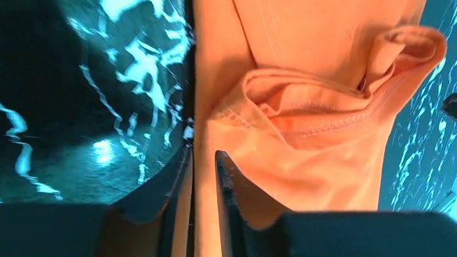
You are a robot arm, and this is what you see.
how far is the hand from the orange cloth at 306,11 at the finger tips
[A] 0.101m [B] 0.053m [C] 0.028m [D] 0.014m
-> [A]
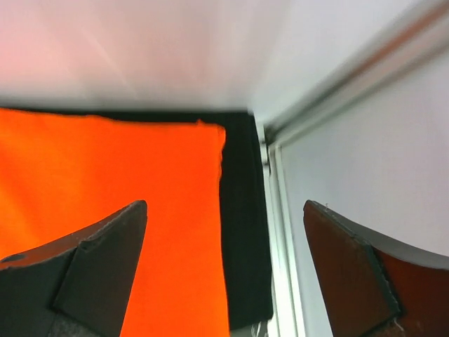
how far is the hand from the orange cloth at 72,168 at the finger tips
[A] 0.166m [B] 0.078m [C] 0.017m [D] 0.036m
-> [A]
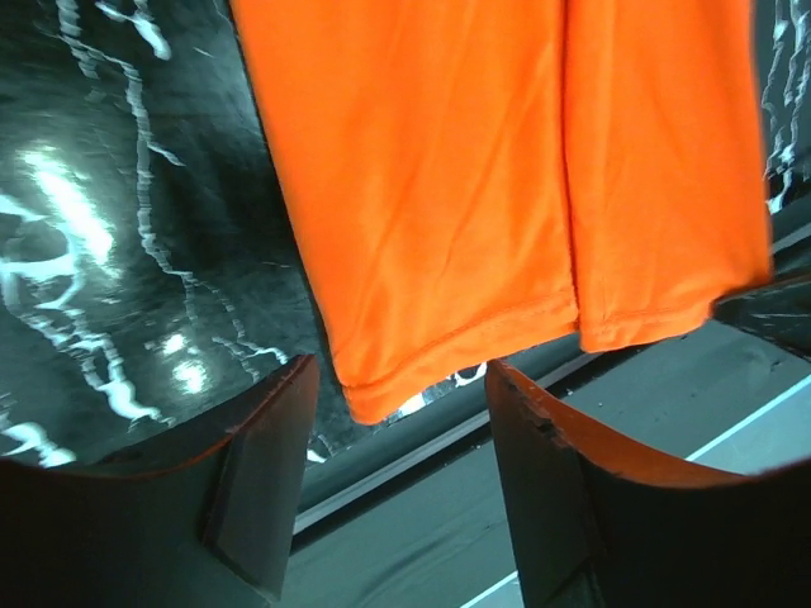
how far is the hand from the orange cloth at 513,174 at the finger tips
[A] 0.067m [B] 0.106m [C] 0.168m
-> [B]
